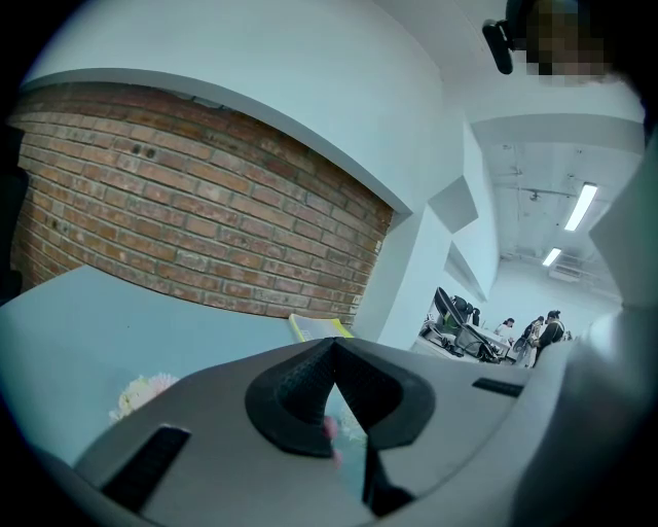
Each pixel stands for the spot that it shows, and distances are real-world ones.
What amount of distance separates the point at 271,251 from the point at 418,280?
70.3 cm

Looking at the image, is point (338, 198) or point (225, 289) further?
point (338, 198)

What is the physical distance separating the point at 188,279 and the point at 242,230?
0.255 meters

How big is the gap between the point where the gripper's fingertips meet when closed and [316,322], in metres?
0.597

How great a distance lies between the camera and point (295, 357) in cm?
7.8

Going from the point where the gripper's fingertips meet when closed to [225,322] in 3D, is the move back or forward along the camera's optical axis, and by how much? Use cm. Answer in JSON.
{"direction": "forward", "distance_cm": 32.0}

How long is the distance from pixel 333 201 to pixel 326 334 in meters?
0.550

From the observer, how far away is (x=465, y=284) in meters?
1.909

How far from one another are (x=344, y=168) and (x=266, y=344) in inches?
26.59

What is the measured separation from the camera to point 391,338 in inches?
28.30

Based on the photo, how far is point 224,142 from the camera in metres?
0.381

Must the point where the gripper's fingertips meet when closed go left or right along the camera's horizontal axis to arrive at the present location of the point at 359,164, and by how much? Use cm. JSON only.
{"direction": "right", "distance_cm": 9.1}

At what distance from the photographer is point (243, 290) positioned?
521mm

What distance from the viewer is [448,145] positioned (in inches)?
22.53

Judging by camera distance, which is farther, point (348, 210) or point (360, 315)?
point (360, 315)

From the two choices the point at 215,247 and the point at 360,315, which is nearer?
the point at 215,247

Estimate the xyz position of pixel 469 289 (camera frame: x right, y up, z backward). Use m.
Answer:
(2.382, -0.488, -2.150)

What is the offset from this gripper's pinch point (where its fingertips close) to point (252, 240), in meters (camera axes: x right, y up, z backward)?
(-0.284, 0.128, -0.396)

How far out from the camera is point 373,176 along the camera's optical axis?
1.767ft

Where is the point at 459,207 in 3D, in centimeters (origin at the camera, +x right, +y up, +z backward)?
(67.7, 28.9, -66.6)

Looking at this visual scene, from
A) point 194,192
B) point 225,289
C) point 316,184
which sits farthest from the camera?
point 316,184

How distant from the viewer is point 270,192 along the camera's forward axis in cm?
50.2

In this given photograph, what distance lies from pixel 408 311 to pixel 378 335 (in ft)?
0.687

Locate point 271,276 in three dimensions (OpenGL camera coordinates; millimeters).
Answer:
(-226, -56, -567)

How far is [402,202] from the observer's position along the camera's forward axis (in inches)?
25.32

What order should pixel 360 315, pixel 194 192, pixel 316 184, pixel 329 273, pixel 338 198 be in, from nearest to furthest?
pixel 194 192
pixel 316 184
pixel 338 198
pixel 329 273
pixel 360 315

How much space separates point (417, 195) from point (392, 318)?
0.623 m
